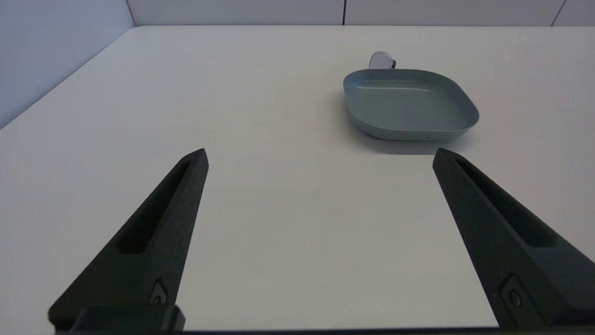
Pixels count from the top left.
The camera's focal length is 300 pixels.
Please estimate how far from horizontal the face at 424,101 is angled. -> 3°
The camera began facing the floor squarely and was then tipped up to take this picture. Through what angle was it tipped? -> 49°
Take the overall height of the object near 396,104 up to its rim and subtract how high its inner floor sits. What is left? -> 1.9 cm
